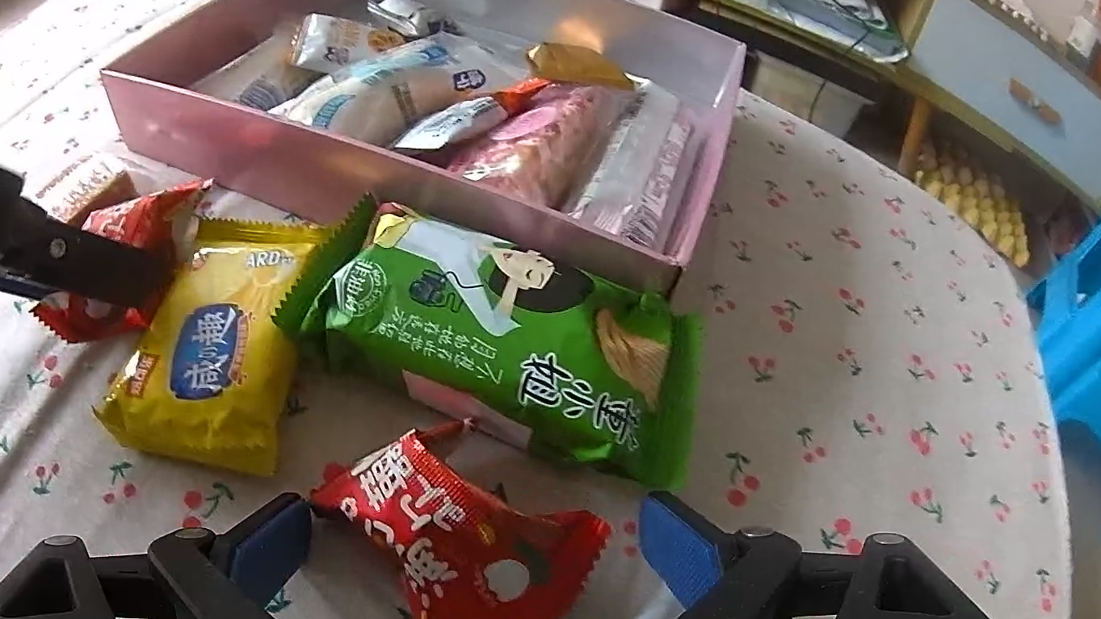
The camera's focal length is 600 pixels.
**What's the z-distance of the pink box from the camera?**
19 cm

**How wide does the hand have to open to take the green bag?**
4 cm

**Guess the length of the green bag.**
10 cm

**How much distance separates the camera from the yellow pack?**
16 cm

